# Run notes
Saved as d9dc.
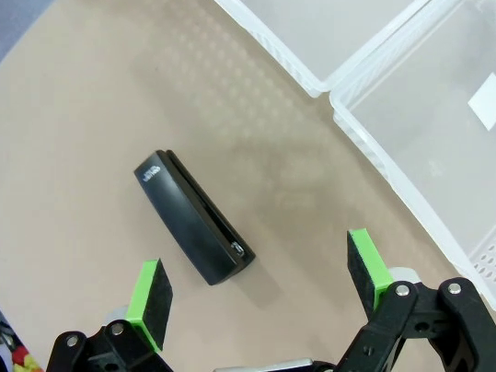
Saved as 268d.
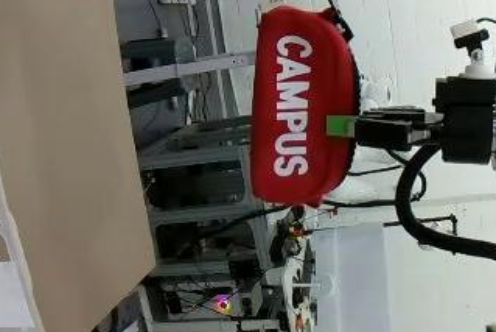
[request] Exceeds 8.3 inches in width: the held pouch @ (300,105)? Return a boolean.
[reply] False
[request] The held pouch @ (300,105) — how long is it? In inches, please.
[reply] 8.1
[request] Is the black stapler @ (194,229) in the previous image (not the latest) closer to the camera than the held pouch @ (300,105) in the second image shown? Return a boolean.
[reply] True
